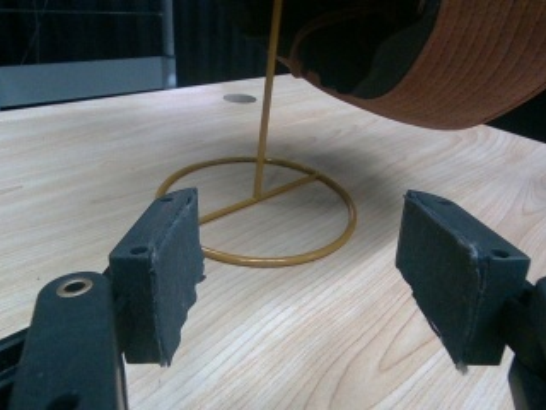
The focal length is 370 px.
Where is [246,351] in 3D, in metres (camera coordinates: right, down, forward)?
(-0.013, 0.071, 0.179)

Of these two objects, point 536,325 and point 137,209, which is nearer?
point 536,325

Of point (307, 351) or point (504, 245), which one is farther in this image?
point (307, 351)

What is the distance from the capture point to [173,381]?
0.533ft

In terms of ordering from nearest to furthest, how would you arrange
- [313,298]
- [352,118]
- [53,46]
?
[313,298]
[352,118]
[53,46]

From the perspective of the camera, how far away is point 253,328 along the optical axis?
191 millimetres

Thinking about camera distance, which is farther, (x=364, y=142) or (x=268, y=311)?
(x=364, y=142)

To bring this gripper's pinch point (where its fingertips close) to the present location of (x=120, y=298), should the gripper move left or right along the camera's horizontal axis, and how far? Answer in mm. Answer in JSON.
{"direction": "left", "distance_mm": 38}

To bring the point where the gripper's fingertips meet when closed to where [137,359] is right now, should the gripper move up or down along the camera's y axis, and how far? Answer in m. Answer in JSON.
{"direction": "down", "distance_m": 0.026}

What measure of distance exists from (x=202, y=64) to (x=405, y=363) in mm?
2455

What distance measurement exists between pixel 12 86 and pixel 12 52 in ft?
0.994

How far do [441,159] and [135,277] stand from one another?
408mm

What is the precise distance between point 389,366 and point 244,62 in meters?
2.618

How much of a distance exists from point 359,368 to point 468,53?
0.575 ft

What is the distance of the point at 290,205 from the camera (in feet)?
0.990

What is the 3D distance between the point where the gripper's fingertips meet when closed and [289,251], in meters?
0.138

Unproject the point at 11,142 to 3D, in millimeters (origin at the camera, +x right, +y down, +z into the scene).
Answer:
(-257, -61, 354)

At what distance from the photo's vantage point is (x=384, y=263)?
0.809 feet

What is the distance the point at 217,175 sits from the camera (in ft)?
1.098

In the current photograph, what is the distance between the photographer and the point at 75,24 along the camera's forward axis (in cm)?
170.5

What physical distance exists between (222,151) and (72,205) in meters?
0.155

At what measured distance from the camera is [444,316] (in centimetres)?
8.4

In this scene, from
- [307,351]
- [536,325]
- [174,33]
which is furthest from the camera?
[174,33]

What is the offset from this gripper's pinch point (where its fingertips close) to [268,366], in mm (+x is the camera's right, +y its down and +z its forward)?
(-10, 69, 60)

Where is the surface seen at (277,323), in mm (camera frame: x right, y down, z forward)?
(2, 63, 195)

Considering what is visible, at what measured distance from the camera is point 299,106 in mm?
531

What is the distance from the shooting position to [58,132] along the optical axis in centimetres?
38.5
